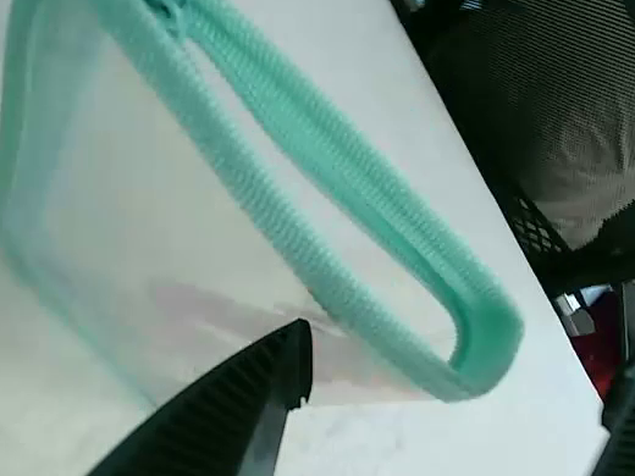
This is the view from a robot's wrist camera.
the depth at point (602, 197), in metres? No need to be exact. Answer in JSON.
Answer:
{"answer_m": 0.63}
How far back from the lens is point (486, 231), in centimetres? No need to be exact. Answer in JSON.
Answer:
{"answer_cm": 51}
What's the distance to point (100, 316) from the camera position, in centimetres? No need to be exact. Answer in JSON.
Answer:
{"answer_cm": 27}
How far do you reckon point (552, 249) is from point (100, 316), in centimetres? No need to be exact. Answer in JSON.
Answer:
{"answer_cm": 60}
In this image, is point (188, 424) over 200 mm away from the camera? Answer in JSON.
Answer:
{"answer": false}
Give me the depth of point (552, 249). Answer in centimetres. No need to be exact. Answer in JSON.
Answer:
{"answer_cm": 71}
